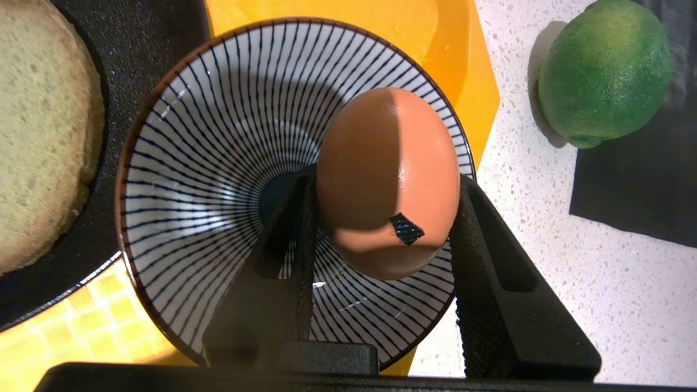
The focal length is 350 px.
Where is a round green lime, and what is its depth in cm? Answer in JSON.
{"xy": [605, 71], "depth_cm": 18.5}
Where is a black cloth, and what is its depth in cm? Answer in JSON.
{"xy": [632, 184], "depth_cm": 26.4}
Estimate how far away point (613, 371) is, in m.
0.253
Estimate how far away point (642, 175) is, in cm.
26.9
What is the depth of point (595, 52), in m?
0.187
